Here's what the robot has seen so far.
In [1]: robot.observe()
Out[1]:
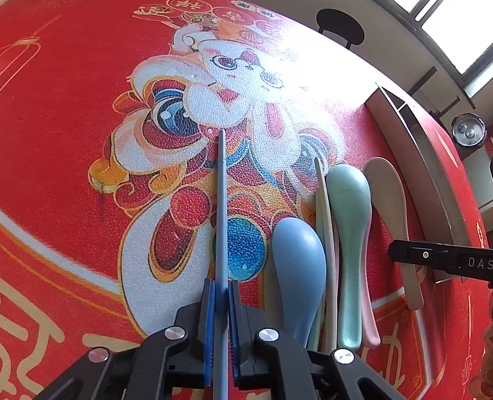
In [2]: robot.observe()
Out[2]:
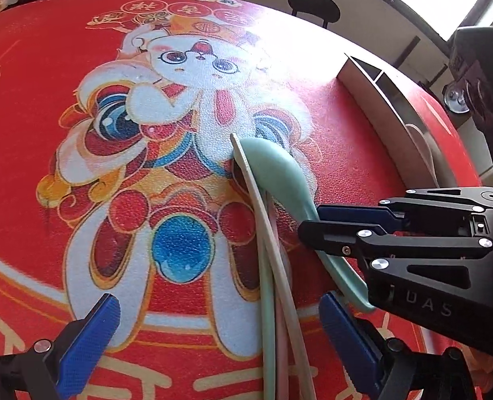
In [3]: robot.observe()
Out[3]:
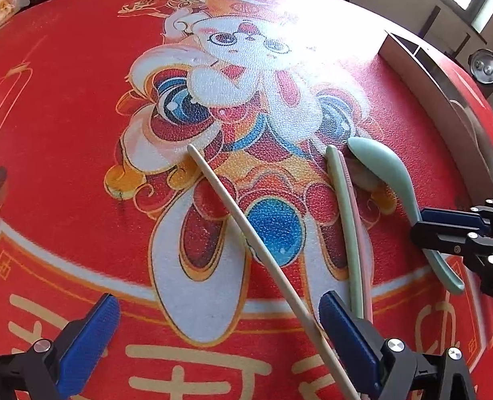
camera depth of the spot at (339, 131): 7.0in
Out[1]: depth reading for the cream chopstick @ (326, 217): 6.6in
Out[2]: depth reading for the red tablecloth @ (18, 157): 4.7in
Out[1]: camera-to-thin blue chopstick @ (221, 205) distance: 5.8in
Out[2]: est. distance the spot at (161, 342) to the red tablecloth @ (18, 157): 6.3in
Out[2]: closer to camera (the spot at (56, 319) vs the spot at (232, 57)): the spot at (56, 319)
